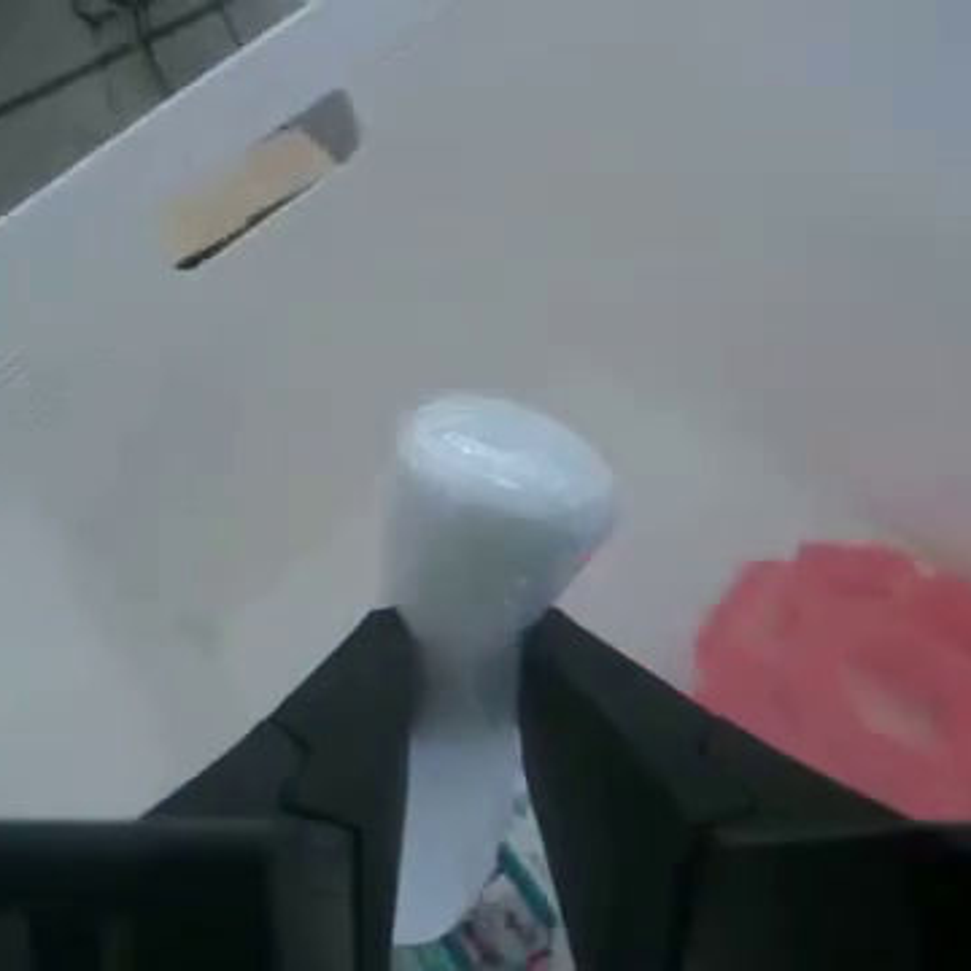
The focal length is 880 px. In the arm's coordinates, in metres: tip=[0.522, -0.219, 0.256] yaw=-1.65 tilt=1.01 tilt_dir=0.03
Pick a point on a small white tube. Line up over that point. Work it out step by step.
Small white tube: at (484, 527)
Where the gripper would land: (462, 640)
Gap right in the image ≈ 0.004 m
Gap up in the image ≈ 0.008 m
Image right, in the arm's axes = (cos(yaw), sin(yaw)) = (cos(-1.65), sin(-1.65)) = (-0.079, -0.997)
Image up, in the arm's axes = (-sin(yaw), cos(yaw)) = (0.997, -0.079)
Move = gap right × image right + gap up × image up = 0.004 × (-0.079, -0.997) + 0.008 × (0.997, -0.079) = (0.008, -0.005) m
Goal = tip + move = (0.522, -0.219) + (0.008, -0.005) = (0.530, -0.224) m
Distance to move = √(0.008² + (-0.005)²) = 0.009 m
Lined up before moving (within 0.02 m)? 0.009 < 0.02, so yes
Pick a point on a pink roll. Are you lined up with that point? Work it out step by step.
Pink roll: at (899, 675)
Where the gripper would land: (462, 640)
Gap right in the image ≈ 0.129 m
Gap up in the image ≈ 0.072 m (measured in the arm's xy plane; from this camera angle, the point appears below the landing spot)
Image right, in the arm's axes = (cos(yaw), sin(yaw)) = (cos(-1.65), sin(-1.65)) = (-0.079, -0.997)
Image up, in the arm's axes = (-sin(yaw), cos(yaw)) = (0.997, -0.079)
Move = gap right × image right + gap up × image up = 0.129 × (-0.079, -0.997) + 0.072 × (0.997, -0.079) = (0.062, -0.134) m
Goal = tip + move = (0.522, -0.219) + (0.062, -0.134) = (0.584, -0.353) m
Distance to move = √(0.062² + (-0.134)²) = 0.148 m
Lined up (within 0.02 m)? 0.148 ≥ 0.02, so no
